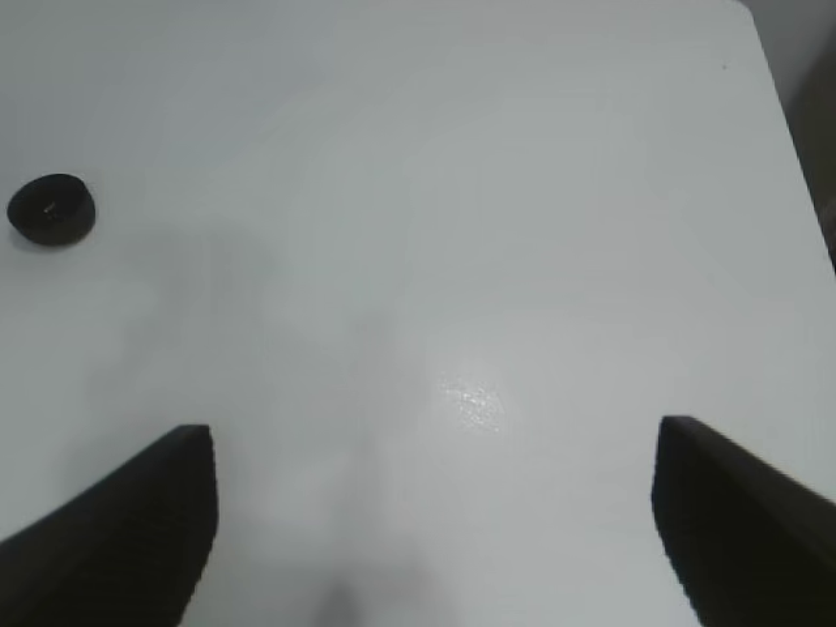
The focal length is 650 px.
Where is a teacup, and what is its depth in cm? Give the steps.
Pixel: (51, 209)
Opposite edges: (26, 238), (82, 182)
Apparent span = √((82 - 26)² + (238 - 182)²) = 79 px
True span ≈ 4.8 cm
Distance = focal length × true span / apparent span = 650 × 4.8 / 79 = 39.5 cm
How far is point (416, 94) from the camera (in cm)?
48.9
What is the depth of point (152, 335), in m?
0.384
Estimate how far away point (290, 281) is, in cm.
40.6
